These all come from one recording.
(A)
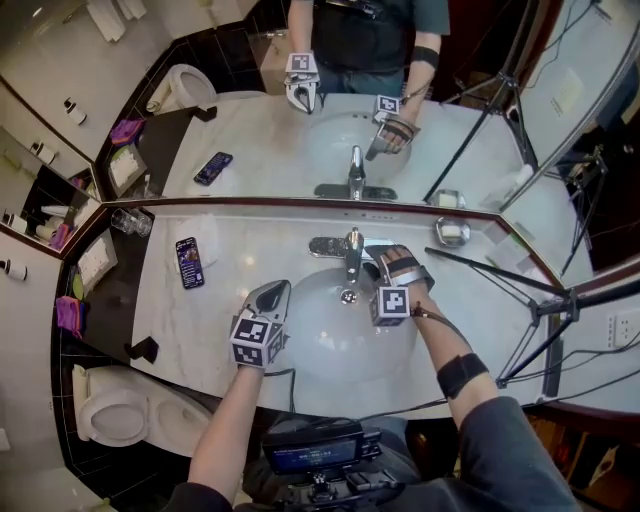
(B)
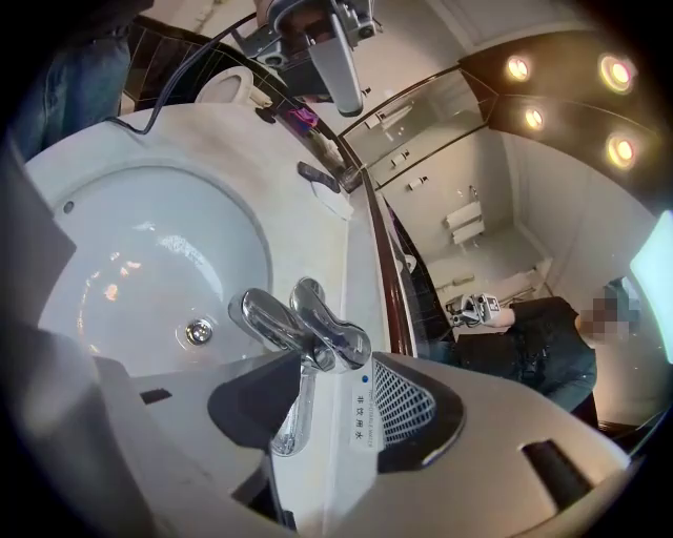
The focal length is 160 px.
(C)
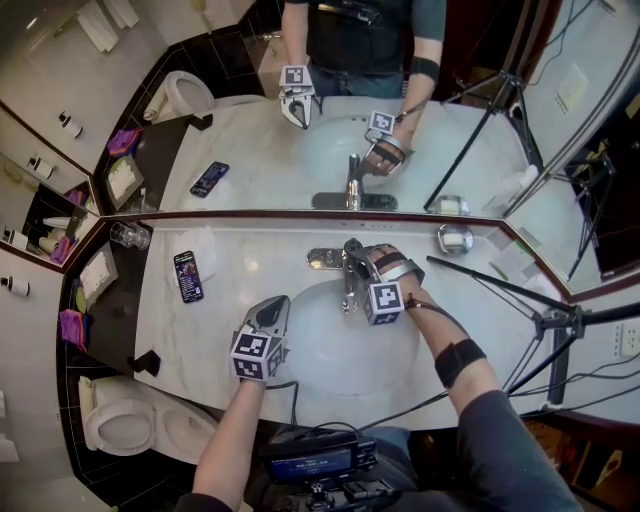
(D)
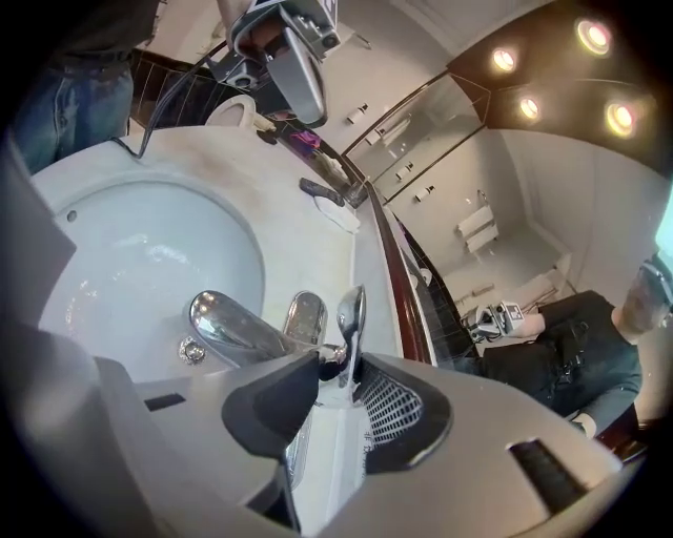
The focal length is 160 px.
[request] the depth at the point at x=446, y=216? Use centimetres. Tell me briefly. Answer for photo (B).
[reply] Its depth is about 131.8 centimetres.
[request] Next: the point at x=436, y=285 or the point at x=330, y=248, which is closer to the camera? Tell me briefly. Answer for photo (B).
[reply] The point at x=330, y=248 is closer.
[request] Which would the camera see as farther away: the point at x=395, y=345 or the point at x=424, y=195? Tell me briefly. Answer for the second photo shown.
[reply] The point at x=424, y=195, it's more distant.
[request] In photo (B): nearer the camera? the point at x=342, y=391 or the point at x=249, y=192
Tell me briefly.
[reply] The point at x=342, y=391 is closer to the camera.
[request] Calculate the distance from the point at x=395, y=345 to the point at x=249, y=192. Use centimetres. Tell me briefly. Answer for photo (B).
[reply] Estimated: 36.6 centimetres.
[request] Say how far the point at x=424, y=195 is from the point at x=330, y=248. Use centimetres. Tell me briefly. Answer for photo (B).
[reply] I'd say 130.0 centimetres.
